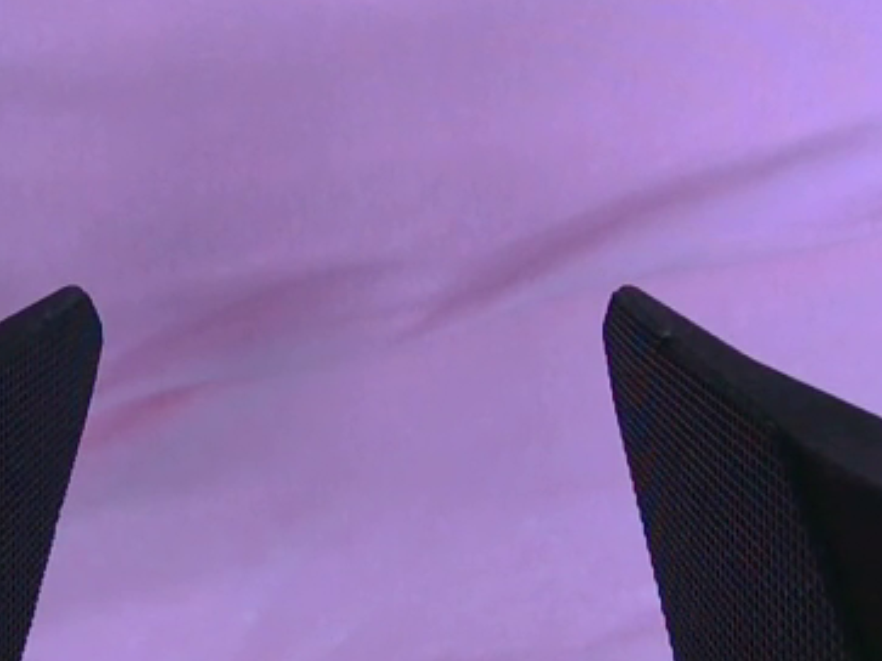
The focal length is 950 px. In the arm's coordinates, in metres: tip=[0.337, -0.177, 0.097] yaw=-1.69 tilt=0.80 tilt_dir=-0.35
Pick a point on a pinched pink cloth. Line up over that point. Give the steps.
Pinched pink cloth: pixel (348, 149)
Spot straight below the gripper: (284, 238)
Error right in the image ≈ 0.016 m
Error up in the image ≈ 0.021 m
Image right, in the arm's axes = (cos(yaw), sin(yaw)) = (cos(-1.69), sin(-1.69)) = (-0.119, -0.993)
Image up, in the arm's axes = (-sin(yaw), cos(yaw)) = (0.993, -0.119)
Move = error right × image right + error up × image up = 0.016 × (-0.119, -0.993) + 0.021 × (0.993, -0.119) = (0.019, -0.018) m
Goal = tip + move = (0.337, -0.177) + (0.019, -0.018) = (0.356, -0.195) m
Length of the move = √(0.019² + (-0.018)²) = 0.026 m
Lined up before moving (within 0.02 m)? 0.026 ≥ 0.02, so no
